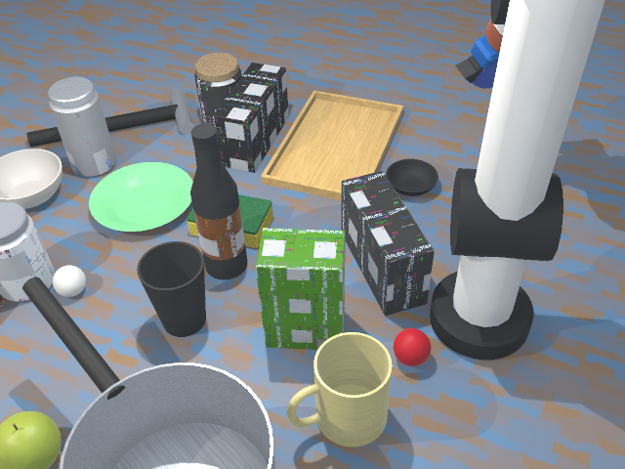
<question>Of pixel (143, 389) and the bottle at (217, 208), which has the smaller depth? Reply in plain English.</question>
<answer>Pretty sure it's pixel (143, 389).</answer>
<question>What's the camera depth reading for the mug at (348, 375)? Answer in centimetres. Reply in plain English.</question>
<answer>I'd estimate 80.8 centimetres.</answer>
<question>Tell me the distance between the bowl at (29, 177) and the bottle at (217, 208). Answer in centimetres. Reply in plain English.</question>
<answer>approx 42.5 centimetres</answer>
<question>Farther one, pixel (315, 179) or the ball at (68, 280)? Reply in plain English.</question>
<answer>Pixel (315, 179) is further.</answer>
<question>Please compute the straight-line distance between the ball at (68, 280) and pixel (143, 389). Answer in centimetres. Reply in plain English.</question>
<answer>Approximately 25.3 centimetres.</answer>
